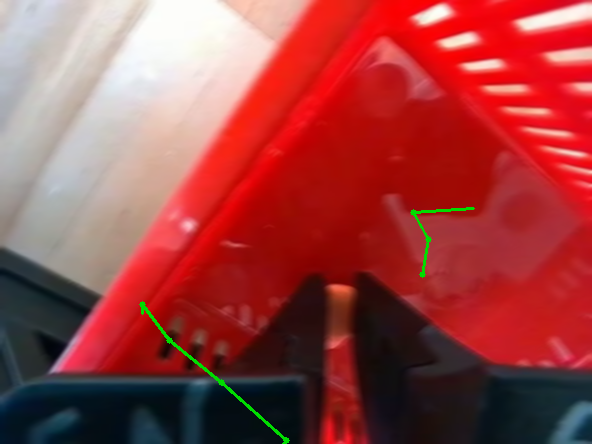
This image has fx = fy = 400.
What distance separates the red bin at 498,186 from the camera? 10.6 cm.
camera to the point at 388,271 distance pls 11.6 cm.
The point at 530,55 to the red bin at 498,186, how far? 4.3 cm.
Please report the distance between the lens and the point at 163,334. 9.5 cm.
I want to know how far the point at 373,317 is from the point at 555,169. 6.6 cm.
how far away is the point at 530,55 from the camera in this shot 7.0 cm.
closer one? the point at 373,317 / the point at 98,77 The point at 373,317.
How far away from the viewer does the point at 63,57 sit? 9.4 cm.
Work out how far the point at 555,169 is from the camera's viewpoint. 10.1 cm.
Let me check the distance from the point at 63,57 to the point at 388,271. 10.0 cm.
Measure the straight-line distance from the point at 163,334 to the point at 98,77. 6.4 cm.
